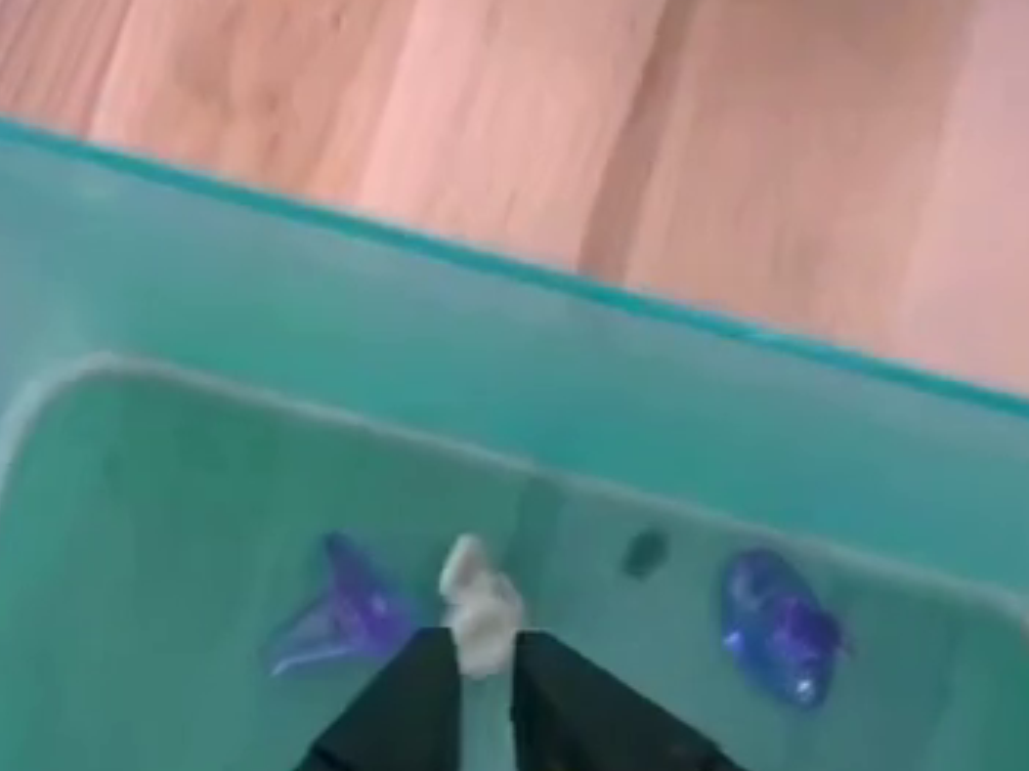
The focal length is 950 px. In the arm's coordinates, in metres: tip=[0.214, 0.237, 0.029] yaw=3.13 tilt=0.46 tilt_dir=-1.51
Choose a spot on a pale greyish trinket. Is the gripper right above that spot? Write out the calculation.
Pale greyish trinket: at (473, 599)
Spot straight below the gripper: (476, 658)
Gap right in the image ~ -0.001 m
Gap up in the image ~ 0.009 m
Image right, in the arm's axes = (cos(yaw), sin(yaw)) = (cos(3.13), sin(3.13)) = (-1.000, 0.012)
Image up, in the arm's axes = (-sin(yaw), cos(yaw)) = (-0.012, -1.000)
Move = gap right * image right + gap up * image up = -0.001 * (-1.000, 0.012) + 0.009 * (-0.012, -1.000) = (0.001, -0.009) m
Target = tip + move = (0.214, 0.237) + (0.001, -0.009) = (0.215, 0.228) m
Distance to move = sqrt(0.001**2 + (-0.009)**2) = 0.009 m
Lined up (within 0.02 m)? 0.009 < 0.02, so yes
